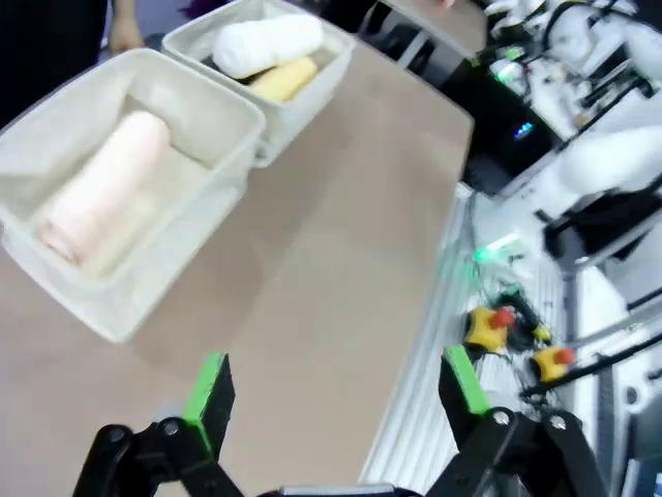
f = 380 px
Query: the depth at the point at <330, 329>?
Result: ~46.3 cm.
Query: the depth at the point at <93, 396>?
Result: ~31.4 cm.
Query: the depth at the point at <110, 458>?
Result: ~7.5 cm.
Query: the depth at the point at <58, 459>?
Result: ~26.4 cm.
Query: the depth at the point at <50, 262>?
Result: ~23.9 cm.
